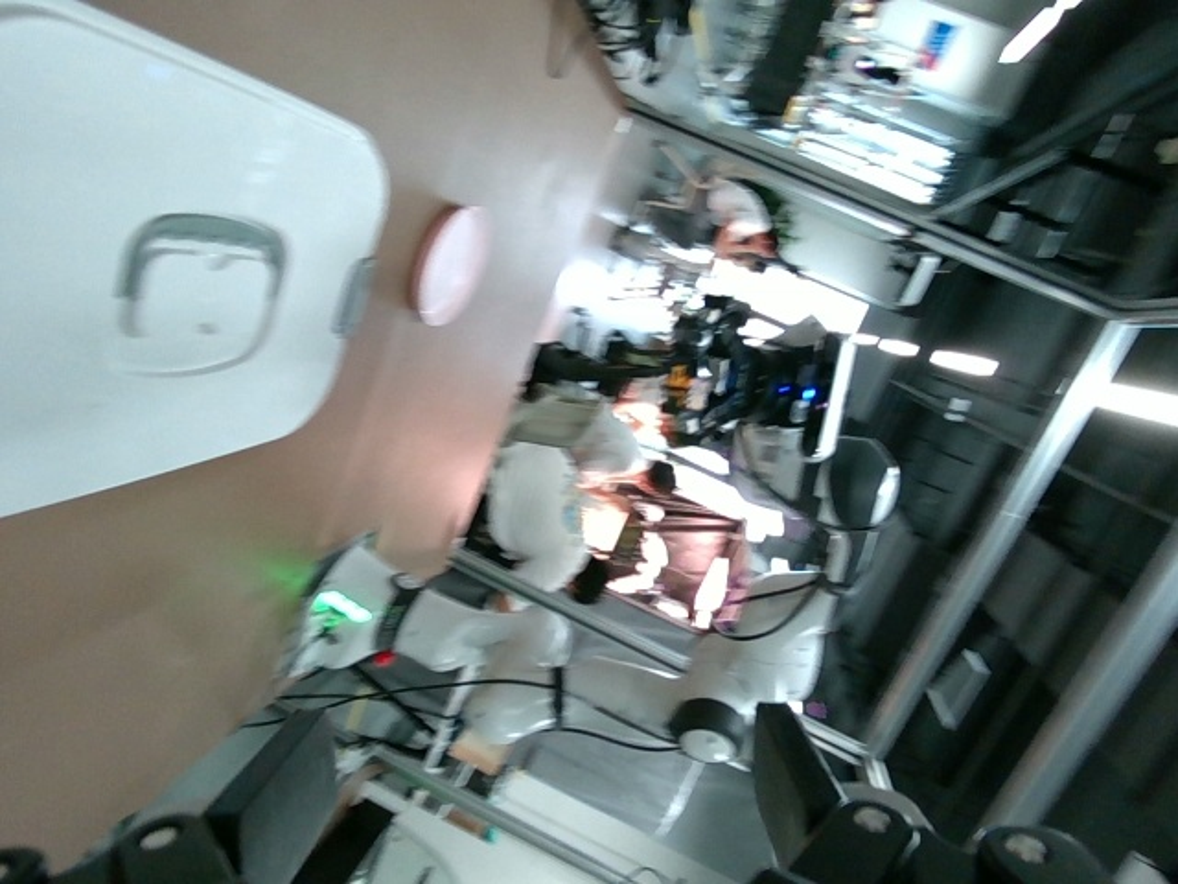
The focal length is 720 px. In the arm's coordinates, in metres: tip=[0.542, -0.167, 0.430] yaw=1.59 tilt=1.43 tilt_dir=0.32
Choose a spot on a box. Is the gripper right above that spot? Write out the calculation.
Box: pixel (146, 314)
Going straight down, the gripper lands: left of the picture
Offset right in the picture ≈ 0.069 m
Offset up in the picture ≈ -0.163 m
Picture right, in the arm's axes = (cos(yaw), sin(yaw)) = (cos(1.59), sin(1.59)) = (-0.019, 1.000)
Picture up, in the arm's axes = (-sin(yaw), cos(yaw)) = (-1.000, -0.019)
Move = offset right * picture right + offset up * picture up = 0.069 * (-0.019, 1.000) + (-0.163) * (-1.000, -0.019) = (0.162, 0.072) m
Target = tip + move = (0.542, -0.167) + (0.162, 0.072) = (0.704, -0.095) m
Length of the move = sqrt(0.162^2 + 0.072^2) = 0.177 m
Lined up (within 0.02 m)? 0.177 >= 0.02, so no
